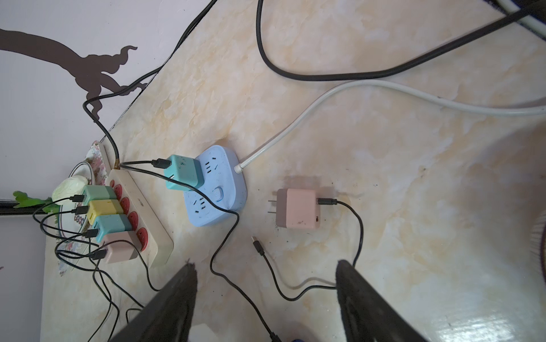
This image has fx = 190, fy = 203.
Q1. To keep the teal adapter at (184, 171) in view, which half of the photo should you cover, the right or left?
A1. Right.

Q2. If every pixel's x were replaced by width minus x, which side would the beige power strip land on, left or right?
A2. Right.

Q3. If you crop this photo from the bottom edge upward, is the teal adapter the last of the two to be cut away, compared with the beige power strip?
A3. Yes.

